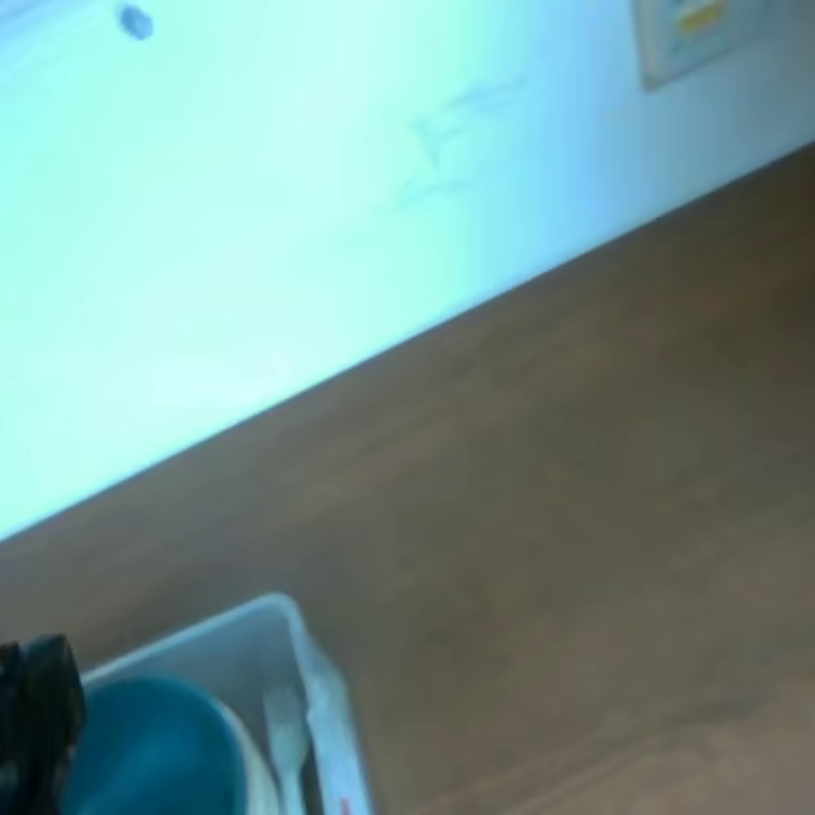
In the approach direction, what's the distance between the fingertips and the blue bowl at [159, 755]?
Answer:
Roughly 24.4 centimeters.
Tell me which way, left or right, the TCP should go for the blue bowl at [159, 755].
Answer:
Hmm, left.
